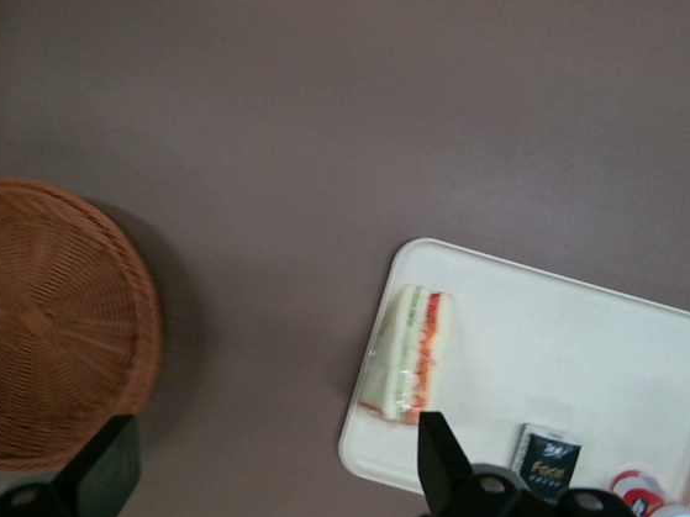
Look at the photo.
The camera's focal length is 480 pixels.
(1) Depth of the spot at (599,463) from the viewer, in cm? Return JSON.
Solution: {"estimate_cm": 50.7}
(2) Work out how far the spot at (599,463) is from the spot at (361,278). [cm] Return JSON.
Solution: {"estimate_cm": 32.1}
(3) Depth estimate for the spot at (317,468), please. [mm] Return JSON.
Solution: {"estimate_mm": 519}
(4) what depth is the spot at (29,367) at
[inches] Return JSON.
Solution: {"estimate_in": 19.9}
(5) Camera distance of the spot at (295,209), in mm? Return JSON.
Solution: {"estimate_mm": 498}
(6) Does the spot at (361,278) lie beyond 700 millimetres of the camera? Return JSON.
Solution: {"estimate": false}
